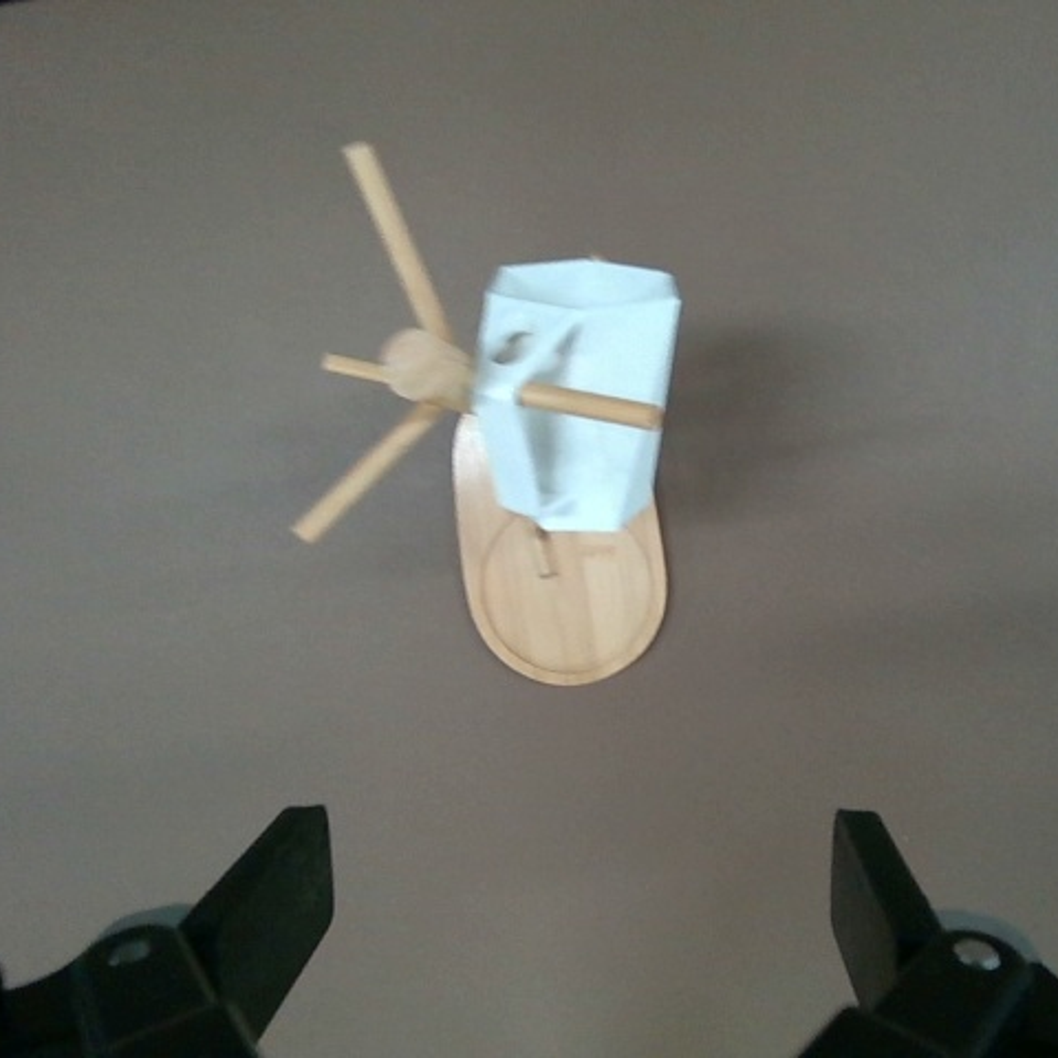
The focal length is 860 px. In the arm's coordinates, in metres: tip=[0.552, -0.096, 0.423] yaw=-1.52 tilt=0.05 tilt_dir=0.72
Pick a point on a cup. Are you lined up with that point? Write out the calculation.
Cup: at (596, 331)
Spot straight below the gripper: (642, 602)
Error right in the picture ≈ -0.008 m
Error up in the picture ≈ 0.136 m
Picture right, in the arm's axes = (cos(yaw), sin(yaw)) = (cos(-1.52), sin(-1.52)) = (0.051, -0.999)
Picture up, in the arm's axes = (-sin(yaw), cos(yaw)) = (0.999, 0.051)
Move = error right × picture right + error up × picture up = -0.008 × (0.051, -0.999) + 0.136 × (0.999, 0.051) = (0.135, 0.015) m
Target = tip + move = (0.552, -0.096) + (0.135, 0.015) = (0.687, -0.081) m
Length of the move = √(0.135² + 0.015²) = 0.136 m
Lined up (within 0.02 m)? 0.136 ≥ 0.02, so no
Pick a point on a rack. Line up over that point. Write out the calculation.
Rack: at (569, 620)
Spot straight below the gripper: (642, 602)
Error right in the picture ≈ -0.051 m
Error up in the picture ≈ -0.011 m
Picture right, in the arm's axes = (cos(yaw), sin(yaw)) = (cos(-1.52), sin(-1.52)) = (0.051, -0.999)
Picture up, in the arm's axes = (-sin(yaw), cos(yaw)) = (0.999, 0.051)
Move = error right × picture right + error up × picture up = -0.051 × (0.051, -0.999) + (-0.011) × (0.999, 0.051) = (-0.014, 0.050) m
Target = tip + move = (0.552, -0.096) + (-0.014, 0.050) = (0.538, -0.046) m
Length of the move = √((-0.014)² + 0.050²) = 0.052 m
Already lined up (within 0.02 m)? 0.052 ≥ 0.02, so no
